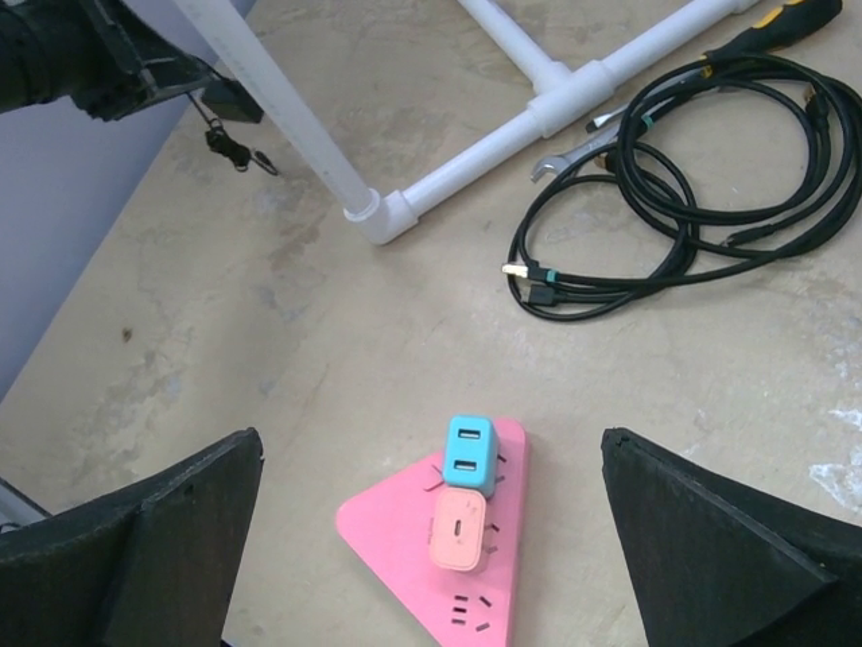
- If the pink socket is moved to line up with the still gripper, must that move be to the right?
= yes
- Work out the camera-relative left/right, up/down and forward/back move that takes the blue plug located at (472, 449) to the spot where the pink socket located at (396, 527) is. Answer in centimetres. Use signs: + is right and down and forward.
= (-4.5, 5.5, 3.2)
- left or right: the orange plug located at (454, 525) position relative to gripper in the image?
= right
